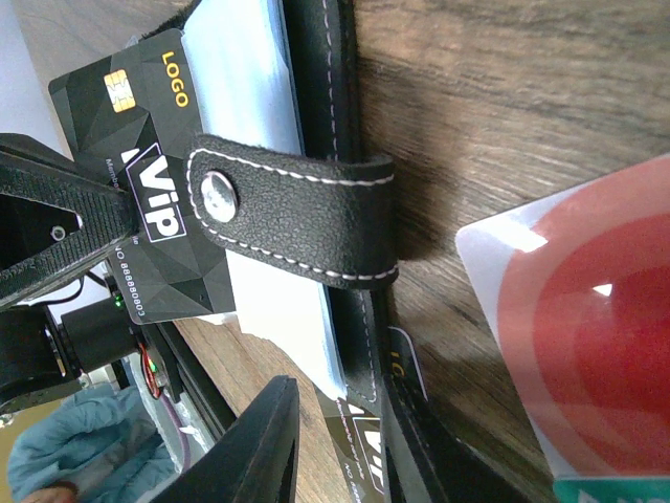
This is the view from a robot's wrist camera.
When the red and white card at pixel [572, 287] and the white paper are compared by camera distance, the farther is the white paper.
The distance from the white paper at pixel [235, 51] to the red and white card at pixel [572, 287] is 8 cm.
